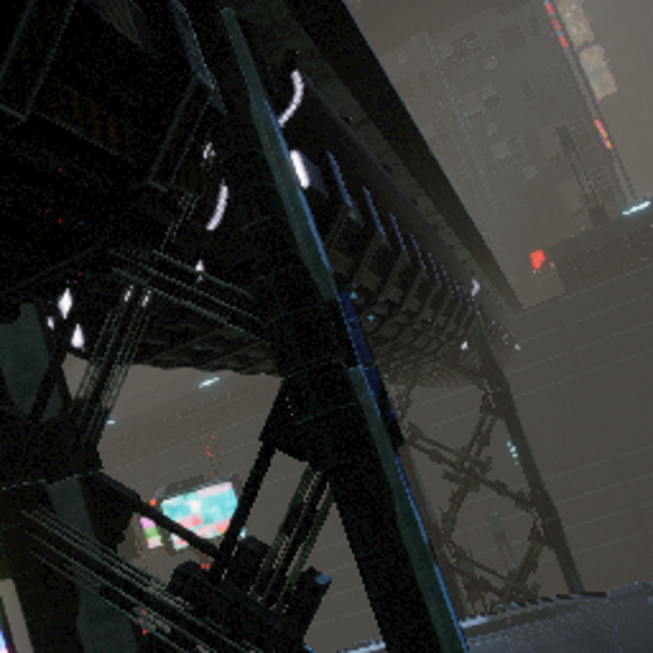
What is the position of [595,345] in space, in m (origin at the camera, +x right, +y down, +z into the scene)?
(9.57, 0.83, 30.51)

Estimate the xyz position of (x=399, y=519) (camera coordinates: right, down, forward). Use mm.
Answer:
(455, 1281, 5333)

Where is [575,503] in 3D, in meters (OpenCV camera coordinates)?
(8.90, 6.57, 30.19)

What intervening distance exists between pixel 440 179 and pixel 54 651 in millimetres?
9245

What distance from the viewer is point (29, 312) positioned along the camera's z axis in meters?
6.87

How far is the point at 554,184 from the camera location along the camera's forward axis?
42605 millimetres

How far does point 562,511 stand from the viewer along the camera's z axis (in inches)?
1193

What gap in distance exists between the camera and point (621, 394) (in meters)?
30.3

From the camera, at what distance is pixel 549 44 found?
43298 millimetres

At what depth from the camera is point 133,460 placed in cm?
3584

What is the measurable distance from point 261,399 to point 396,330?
2225 cm

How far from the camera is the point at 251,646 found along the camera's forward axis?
5273 millimetres

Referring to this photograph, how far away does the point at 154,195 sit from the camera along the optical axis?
15.6 feet

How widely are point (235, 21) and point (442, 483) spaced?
2718 cm

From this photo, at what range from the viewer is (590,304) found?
101 ft
